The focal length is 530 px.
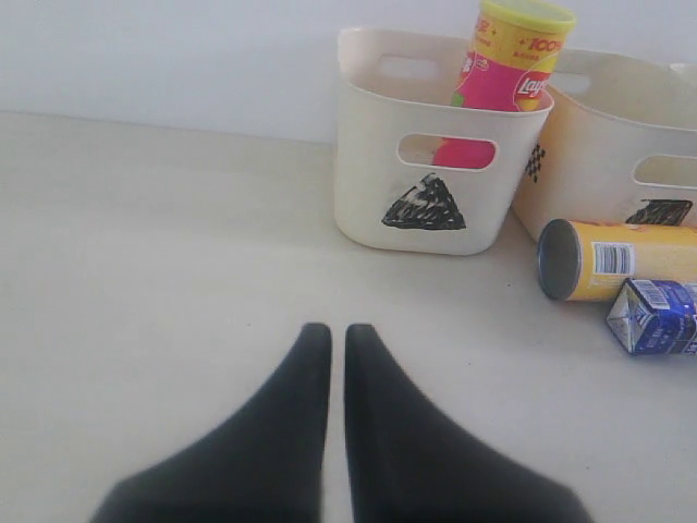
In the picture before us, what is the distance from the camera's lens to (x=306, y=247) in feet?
1.513

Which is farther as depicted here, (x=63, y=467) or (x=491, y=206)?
(x=491, y=206)

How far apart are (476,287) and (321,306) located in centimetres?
13.3

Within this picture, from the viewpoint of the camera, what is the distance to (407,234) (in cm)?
46.0

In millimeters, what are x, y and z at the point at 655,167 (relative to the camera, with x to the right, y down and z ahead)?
(269, -61, 472)

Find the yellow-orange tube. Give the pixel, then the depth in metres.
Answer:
(621, 260), 0.395 metres

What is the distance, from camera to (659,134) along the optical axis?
0.409 m

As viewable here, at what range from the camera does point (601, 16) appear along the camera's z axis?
0.605 m

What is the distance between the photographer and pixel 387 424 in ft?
0.238

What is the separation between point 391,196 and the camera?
1.442ft

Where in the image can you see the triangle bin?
(370,196)

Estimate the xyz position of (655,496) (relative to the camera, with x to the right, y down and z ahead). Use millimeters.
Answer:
(171, 144, 300)

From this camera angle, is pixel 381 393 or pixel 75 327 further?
pixel 75 327

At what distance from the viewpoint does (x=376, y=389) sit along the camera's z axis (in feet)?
0.274

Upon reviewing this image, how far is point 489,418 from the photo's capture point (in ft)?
1.086

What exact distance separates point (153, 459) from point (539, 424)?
226mm

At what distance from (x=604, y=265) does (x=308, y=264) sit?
0.736 feet

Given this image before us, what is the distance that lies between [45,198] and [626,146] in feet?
1.600

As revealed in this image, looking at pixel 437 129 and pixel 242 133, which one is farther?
pixel 242 133
